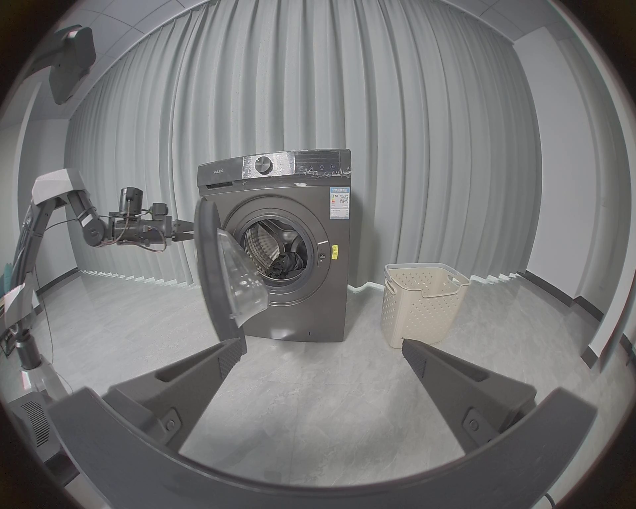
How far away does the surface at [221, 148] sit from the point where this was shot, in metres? 0.978
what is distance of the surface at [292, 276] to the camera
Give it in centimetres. 78.6
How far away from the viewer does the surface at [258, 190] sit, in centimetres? 56.8
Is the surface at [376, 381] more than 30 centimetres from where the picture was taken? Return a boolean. true
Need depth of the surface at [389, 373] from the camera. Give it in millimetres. 607
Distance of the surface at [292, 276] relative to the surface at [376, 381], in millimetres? 581
